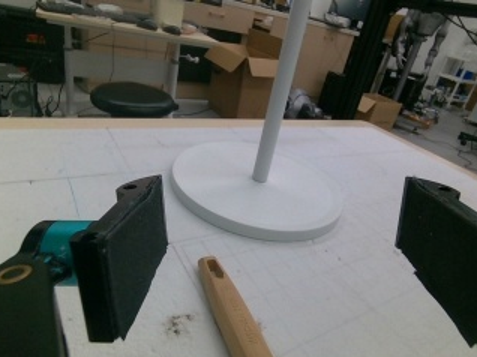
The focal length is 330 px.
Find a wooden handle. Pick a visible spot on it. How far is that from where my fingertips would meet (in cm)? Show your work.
Where the fingertips would meet: at (278, 201), depth ~ 11.4 cm
Wooden handle: at (240, 332), depth ~ 20.2 cm
Forward = object depth - fingertip depth = 20.2 - 11.4 = 8.8 cm
Right of the fingertips ~ -1.6 cm
Down from the fingertips ~ 8.7 cm
Straight-line distance = sqrt(forward**2 + right**2 + down**2) = sqrt(8.8**2 + (-1.6)**2 + 8.7**2) = 12.5 cm
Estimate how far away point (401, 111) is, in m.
3.65
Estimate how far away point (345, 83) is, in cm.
158.0
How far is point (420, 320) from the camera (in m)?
0.27
